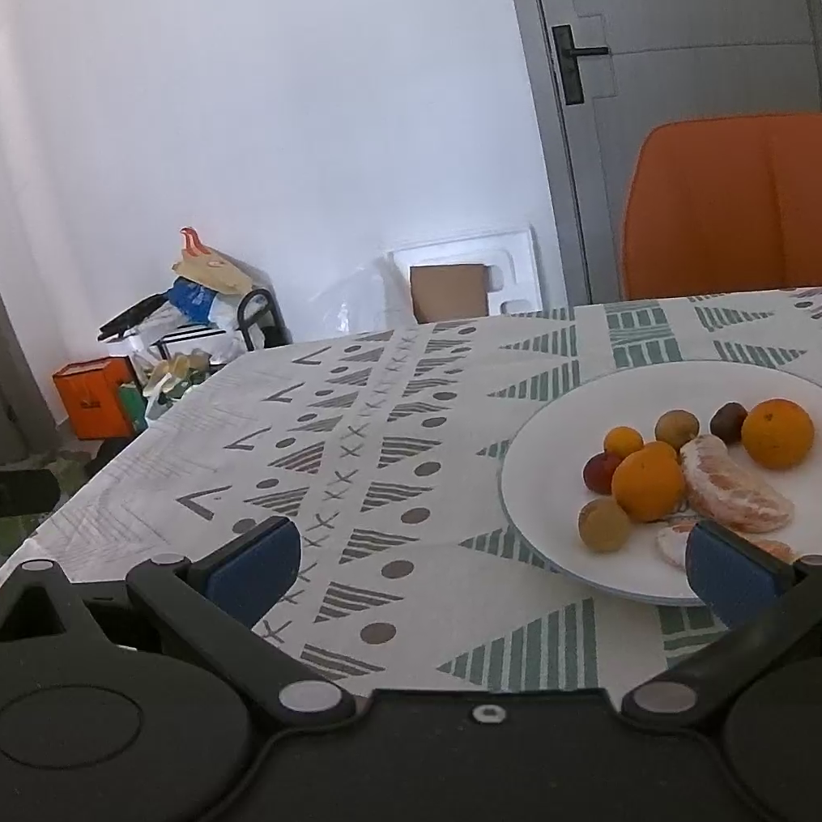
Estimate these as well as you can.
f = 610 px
<question>If you stood in front of the camera, facing it, which way, right or left, would you turn your head to look straight at the orange fruit near (776, 429)?</question>
<answer>Left</answer>
<question>Drag the yellow-green fruit near (604, 524) horizontally toward the nearest side edge of the frame. Which of its sides is at the front, right or left?</question>
<answer>Right</answer>
<question>Which way does the orange fruit near (776, 429) slide in the picture if it's pulled away from the yellow-green fruit near (604, 524), left or right?</question>
<answer>Right</answer>
